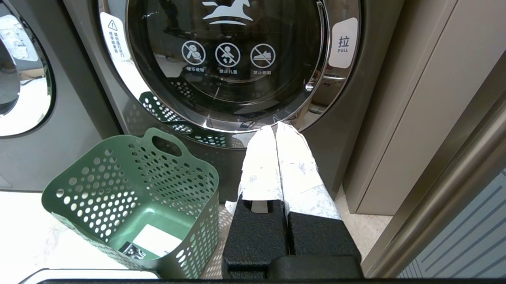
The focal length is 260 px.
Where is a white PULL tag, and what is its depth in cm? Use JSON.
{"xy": [344, 42], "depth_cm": 50.5}
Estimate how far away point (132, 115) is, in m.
0.69
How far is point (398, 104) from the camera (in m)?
0.59
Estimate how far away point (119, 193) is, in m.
0.81
